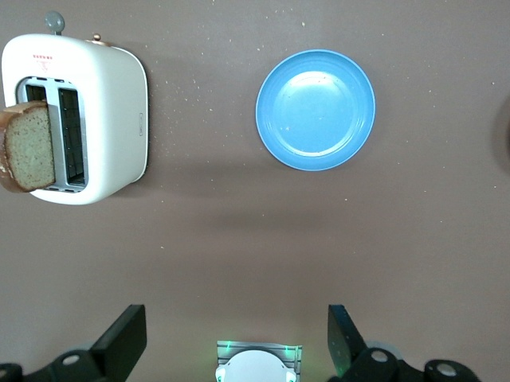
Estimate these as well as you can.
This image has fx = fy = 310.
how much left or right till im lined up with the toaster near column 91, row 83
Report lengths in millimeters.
Centering the tool tip on the toaster near column 91, row 83 calls for a sideways translation of 200 mm left.
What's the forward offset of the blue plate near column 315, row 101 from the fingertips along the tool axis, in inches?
The approach depth from the fingertips to the blue plate near column 315, row 101 is about 15.0 in.
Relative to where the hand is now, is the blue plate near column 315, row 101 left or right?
To line up with the blue plate near column 315, row 101, the gripper must shift right.
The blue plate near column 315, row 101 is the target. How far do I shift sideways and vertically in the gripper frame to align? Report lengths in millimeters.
To center the blue plate near column 315, row 101 on the tool axis, the gripper moves 109 mm right and 189 mm up.
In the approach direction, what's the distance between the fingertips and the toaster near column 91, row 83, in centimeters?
Looking down the gripper's axis, the fingertips are behind the toaster near column 91, row 83 by 23.7 cm.
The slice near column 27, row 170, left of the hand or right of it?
To grasp the slice near column 27, row 170, the jaws have to slide left.
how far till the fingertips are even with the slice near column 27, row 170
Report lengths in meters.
In the gripper's forward direction, the gap from the tips to the slice near column 27, row 170 measures 0.217 m.
